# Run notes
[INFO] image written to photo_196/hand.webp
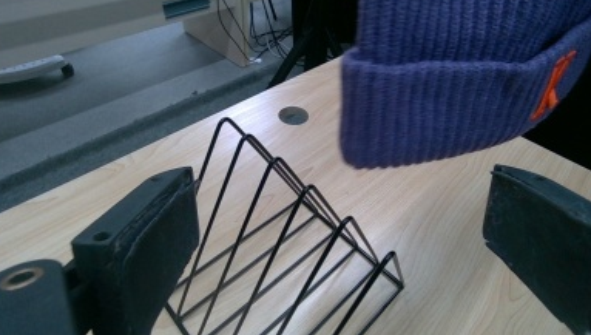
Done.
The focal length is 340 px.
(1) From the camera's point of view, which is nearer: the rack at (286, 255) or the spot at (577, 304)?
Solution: The spot at (577, 304) is closest.
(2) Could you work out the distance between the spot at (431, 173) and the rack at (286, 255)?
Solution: The distance is about 0.245 m.
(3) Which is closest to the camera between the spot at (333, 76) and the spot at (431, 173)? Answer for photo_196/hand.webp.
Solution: The spot at (431, 173) is closer.
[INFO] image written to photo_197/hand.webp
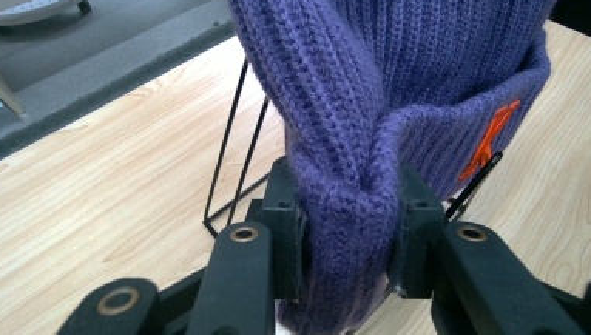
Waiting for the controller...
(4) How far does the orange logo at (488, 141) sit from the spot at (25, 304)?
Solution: Estimated: 0.353 m.
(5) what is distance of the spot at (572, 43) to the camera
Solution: Somewhere near 0.451 m.
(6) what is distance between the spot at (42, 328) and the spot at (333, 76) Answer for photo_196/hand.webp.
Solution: Close to 0.639 m.
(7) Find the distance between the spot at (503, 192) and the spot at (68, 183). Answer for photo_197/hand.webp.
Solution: Looks like 0.437 m.
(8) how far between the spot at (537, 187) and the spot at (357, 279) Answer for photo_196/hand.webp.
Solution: ~0.302 m
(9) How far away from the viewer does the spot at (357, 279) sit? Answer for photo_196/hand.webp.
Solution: 0.355 m, roughly.
